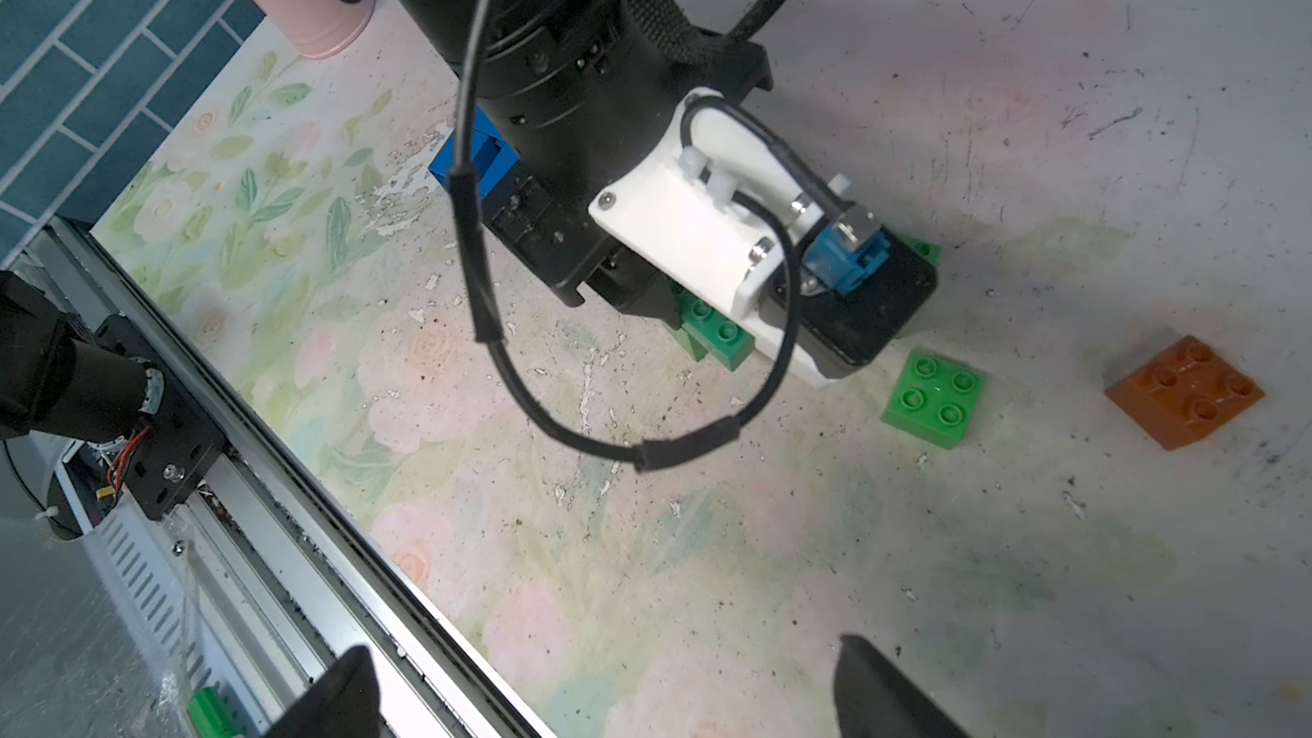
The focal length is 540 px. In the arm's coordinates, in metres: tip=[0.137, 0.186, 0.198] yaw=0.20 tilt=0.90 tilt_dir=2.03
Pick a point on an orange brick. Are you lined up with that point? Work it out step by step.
Orange brick: at (1186, 391)
Going straight down, the gripper lands at: (716, 621)
Offset right in the picture ≈ 0.196 m
Offset up in the picture ≈ 0.083 m
Picture right, in the arm's axes = (cos(yaw), sin(yaw)) = (cos(0.20), sin(0.20)) = (0.980, 0.199)
Picture up, in the arm's axes = (-sin(yaw), cos(yaw)) = (-0.199, 0.980)
Move = offset right × picture right + offset up × picture up = 0.196 × (0.980, 0.199) + 0.083 × (-0.199, 0.980) = (0.176, 0.120) m
Goal = tip + move = (0.137, 0.186) + (0.176, 0.120) = (0.313, 0.306) m
Length of the move = √(0.176² + 0.120²) = 0.213 m
Lined up (within 0.02 m)? 0.213 ≥ 0.02, so no
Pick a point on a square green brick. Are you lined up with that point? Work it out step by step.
Square green brick: at (934, 395)
Going straight down, the gripper lands at: (716, 621)
Offset right in the picture ≈ 0.107 m
Offset up in the picture ≈ 0.091 m
Picture right, in the arm's axes = (cos(yaw), sin(yaw)) = (cos(0.20), sin(0.20)) = (0.980, 0.199)
Picture up, in the arm's axes = (-sin(yaw), cos(yaw)) = (-0.199, 0.980)
Move = offset right × picture right + offset up × picture up = 0.107 × (0.980, 0.199) + 0.091 × (-0.199, 0.980) = (0.087, 0.110) m
Goal = tip + move = (0.137, 0.186) + (0.087, 0.110) = (0.224, 0.296) m
Length of the move = √(0.087² + 0.110²) = 0.140 m
Lined up (within 0.02 m)? 0.140 ≥ 0.02, so no
